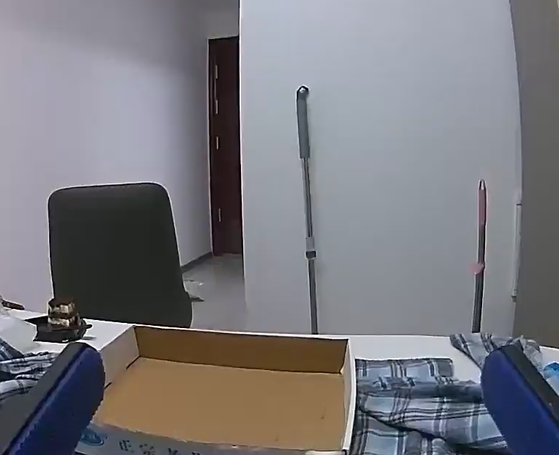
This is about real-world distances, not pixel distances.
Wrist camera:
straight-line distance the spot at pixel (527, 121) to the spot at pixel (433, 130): 1.0 ft.
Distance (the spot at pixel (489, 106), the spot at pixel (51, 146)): 7.1 ft.
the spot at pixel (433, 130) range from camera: 4.5 ft.
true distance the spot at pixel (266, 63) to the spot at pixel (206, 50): 10.0 ft.
